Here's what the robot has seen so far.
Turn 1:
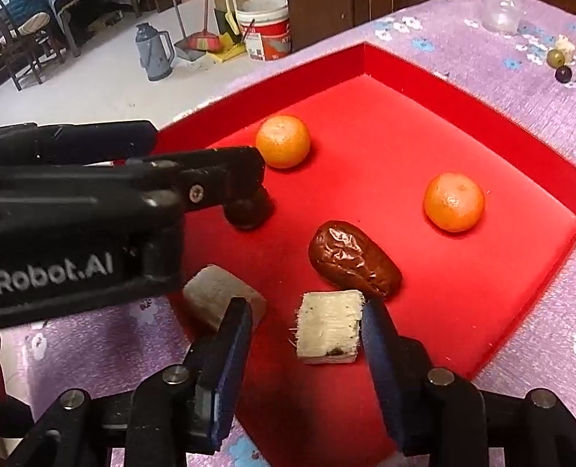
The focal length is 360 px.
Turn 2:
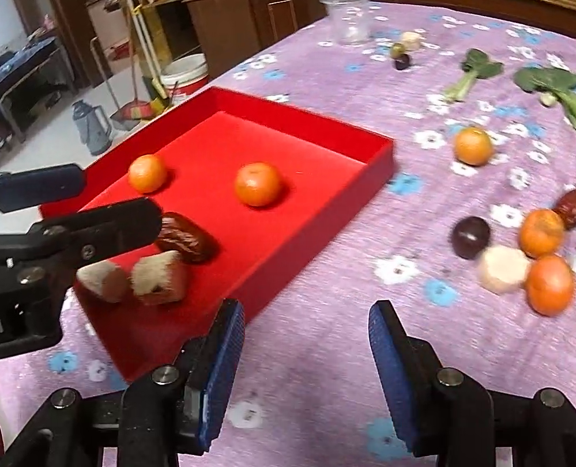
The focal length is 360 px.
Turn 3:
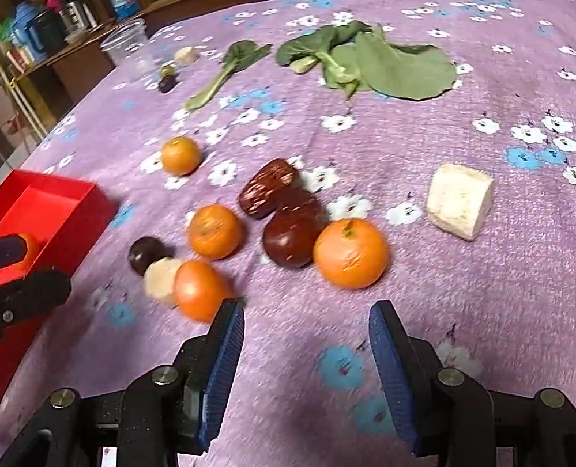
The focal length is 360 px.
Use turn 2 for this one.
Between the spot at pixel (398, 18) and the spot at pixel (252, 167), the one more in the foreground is the spot at pixel (252, 167).
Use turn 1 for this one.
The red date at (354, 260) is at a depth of 16 cm.
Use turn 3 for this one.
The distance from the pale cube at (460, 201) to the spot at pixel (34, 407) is 30 cm.
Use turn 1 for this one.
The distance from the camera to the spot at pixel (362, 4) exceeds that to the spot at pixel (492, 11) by 92 cm.
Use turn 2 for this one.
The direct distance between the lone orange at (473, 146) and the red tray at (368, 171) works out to 10 cm.
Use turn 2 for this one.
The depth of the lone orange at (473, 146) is 25 cm.
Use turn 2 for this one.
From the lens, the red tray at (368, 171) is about 23 cm away.
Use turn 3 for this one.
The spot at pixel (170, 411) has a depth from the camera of 7 cm.
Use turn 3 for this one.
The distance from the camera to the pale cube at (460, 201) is 16 cm.
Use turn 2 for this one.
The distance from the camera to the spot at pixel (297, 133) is 32 cm.
